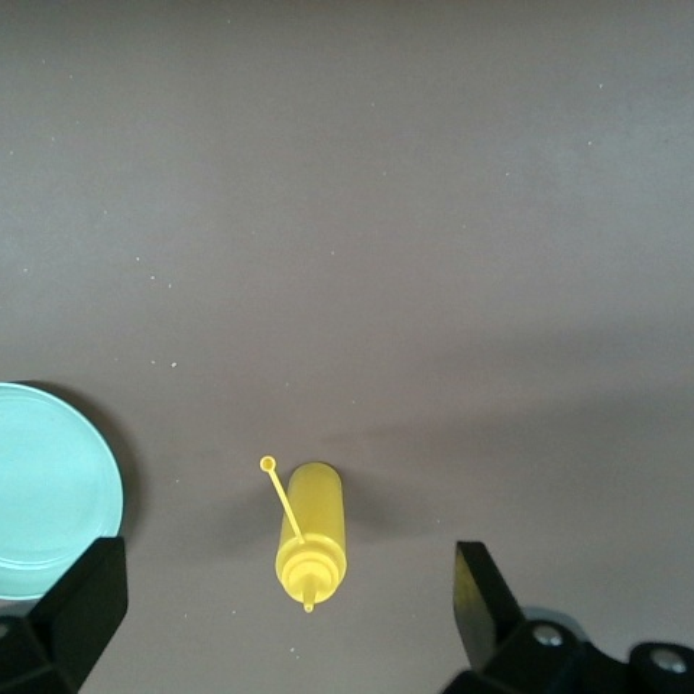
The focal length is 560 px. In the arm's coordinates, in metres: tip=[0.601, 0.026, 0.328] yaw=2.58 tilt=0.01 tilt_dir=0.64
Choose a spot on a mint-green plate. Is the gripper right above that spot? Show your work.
Mint-green plate: at (6, 480)
Where the gripper would land: (318, 372)
Error right in the image ≈ -0.281 m
Error up in the image ≈ -0.096 m
Image right, in the arm's axes = (cos(yaw), sin(yaw)) = (cos(2.58), sin(2.58)) = (-0.846, 0.533)
Image up, in the arm's axes = (-sin(yaw), cos(yaw)) = (-0.533, -0.846)
Move = error right × image right + error up × image up = -0.281 × (-0.846, 0.533) + (-0.096) × (-0.533, -0.846) = (0.289, -0.069) m
Target = tip + move = (0.601, 0.026) + (0.289, -0.069) = (0.890, -0.043) m
Length of the move = √(0.289² + (-0.069)²) = 0.297 m
Lined up (within 0.02 m)? 0.297 ≥ 0.02, so no
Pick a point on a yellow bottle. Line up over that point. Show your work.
Yellow bottle: at (311, 545)
Where the gripper would land: (318, 372)
Error right in the image ≈ -0.002 m
Error up in the image ≈ -0.092 m
Image right, in the arm's axes = (cos(yaw), sin(yaw)) = (cos(2.58), sin(2.58)) = (-0.846, 0.533)
Image up, in the arm's axes = (-sin(yaw), cos(yaw)) = (-0.533, -0.846)
Move = error right × image right + error up × image up = -0.002 × (-0.846, 0.533) + (-0.092) × (-0.533, -0.846) = (0.051, 0.077) m
Target = tip + move = (0.601, 0.026) + (0.051, 0.077) = (0.652, 0.103) m
Length of the move = √(0.051² + 0.077²) = 0.092 m
Lined up before the move (within 0.02 m)? 0.092 ≥ 0.02, so no
